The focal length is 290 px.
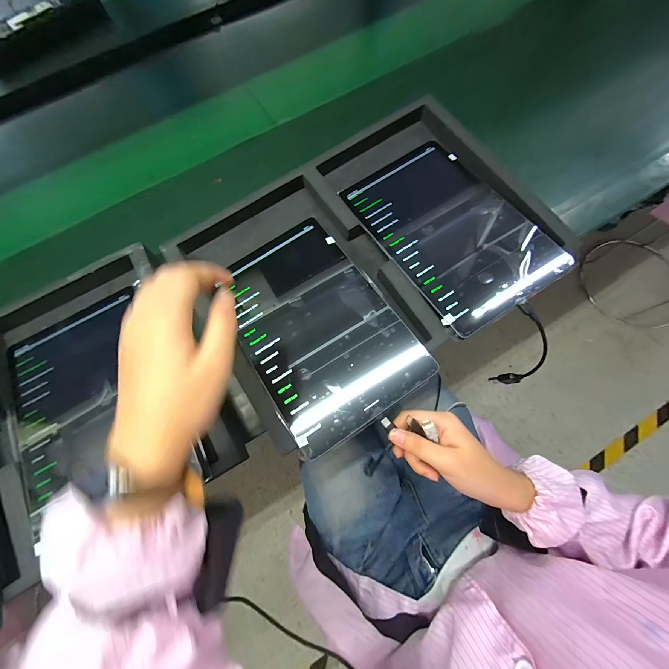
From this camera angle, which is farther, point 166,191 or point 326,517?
point 166,191

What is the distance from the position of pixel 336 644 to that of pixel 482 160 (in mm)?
658

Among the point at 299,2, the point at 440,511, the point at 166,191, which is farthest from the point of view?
the point at 299,2

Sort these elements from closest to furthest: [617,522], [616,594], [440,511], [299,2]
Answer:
[616,594]
[617,522]
[440,511]
[299,2]

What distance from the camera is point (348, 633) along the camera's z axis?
384 millimetres

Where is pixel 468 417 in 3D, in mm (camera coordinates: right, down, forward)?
(232, 145, 507)

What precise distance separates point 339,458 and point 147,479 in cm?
33.7

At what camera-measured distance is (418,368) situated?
0.309 m

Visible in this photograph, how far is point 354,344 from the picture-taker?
0.324m

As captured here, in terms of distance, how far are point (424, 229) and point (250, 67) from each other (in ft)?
3.772

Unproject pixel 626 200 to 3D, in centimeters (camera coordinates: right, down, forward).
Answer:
(41.5, -19.0, 41.4)

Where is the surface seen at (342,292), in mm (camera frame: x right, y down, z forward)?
(10, -50, 348)

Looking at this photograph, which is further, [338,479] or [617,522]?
[338,479]

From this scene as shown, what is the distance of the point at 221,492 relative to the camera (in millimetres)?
882

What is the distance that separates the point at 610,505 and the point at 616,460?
98.5 centimetres

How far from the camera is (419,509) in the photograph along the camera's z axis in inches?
16.39

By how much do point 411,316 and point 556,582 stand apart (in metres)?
0.263

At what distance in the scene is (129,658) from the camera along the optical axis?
0.173 metres

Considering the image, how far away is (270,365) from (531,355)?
3.783 feet

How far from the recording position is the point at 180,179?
1.674 ft

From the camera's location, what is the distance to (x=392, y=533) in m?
0.409

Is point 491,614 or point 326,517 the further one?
point 326,517

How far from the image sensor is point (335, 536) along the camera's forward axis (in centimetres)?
43.0
